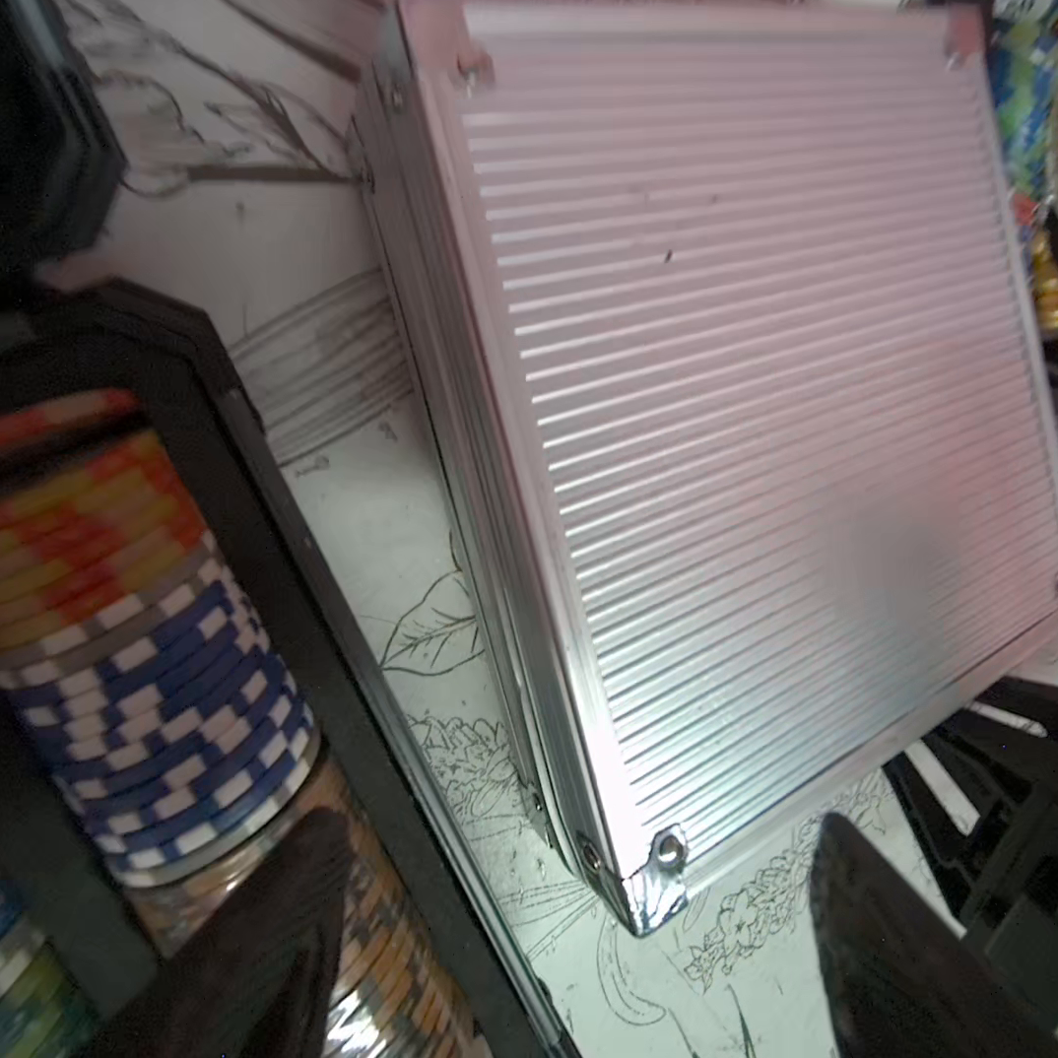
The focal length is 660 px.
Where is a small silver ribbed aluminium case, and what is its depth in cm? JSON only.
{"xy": [743, 409], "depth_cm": 17.6}
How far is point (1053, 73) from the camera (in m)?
0.302
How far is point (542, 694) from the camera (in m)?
0.162
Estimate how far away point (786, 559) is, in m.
0.180
